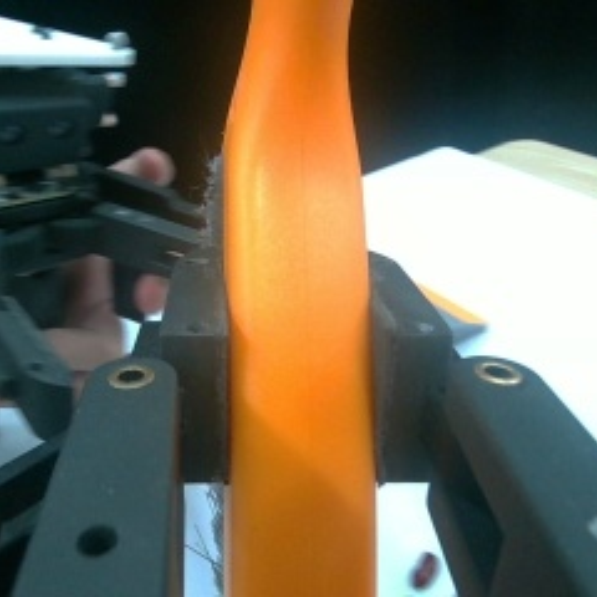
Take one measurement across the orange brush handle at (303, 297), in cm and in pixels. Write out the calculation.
Actual size ~ 2.1 cm
Edges: (230, 298), (367, 297)
Size in pixels = sqrt((367 - 230)**2 + (298 - 297)**2) = 137 px
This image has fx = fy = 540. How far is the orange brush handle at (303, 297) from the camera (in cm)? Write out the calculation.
Depth = focal length * actual size / size in pixels = 540 * 2.1 / 137 = 8.3 cm
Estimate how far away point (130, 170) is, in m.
0.239
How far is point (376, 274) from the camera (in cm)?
9.5
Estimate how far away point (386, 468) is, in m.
0.082
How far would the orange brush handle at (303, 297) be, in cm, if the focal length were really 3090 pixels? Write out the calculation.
Depth = focal length * actual size / size in pixels = 3090 * 2.1 / 137 = 47.4 cm
